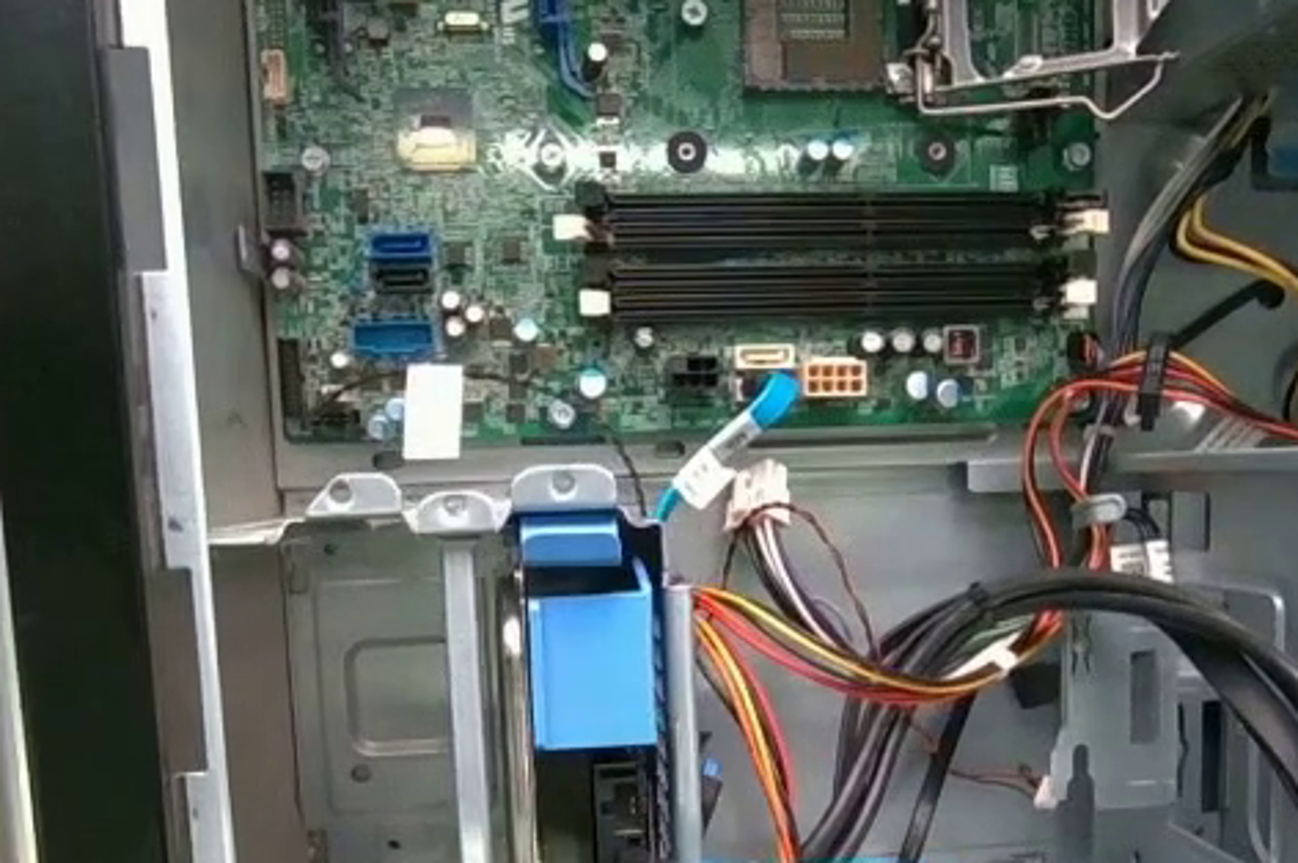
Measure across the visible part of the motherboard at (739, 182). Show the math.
True size ~ 24.1 cm
Edge pixels: (262, 182), (1090, 182)
Size in pixels = 1090 - 262 = 828 px
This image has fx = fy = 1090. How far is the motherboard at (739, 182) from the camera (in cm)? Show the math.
Distance = focal length * true size / size in pixels = 1090 * 24.1 / 828 = 31.7 cm
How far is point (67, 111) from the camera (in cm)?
15.1
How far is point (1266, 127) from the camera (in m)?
0.336
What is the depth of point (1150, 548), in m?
0.298
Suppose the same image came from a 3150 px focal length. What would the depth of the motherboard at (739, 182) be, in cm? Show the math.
Distance = focal length * true size / size in pixels = 3150 * 24.1 / 828 = 91.7 cm
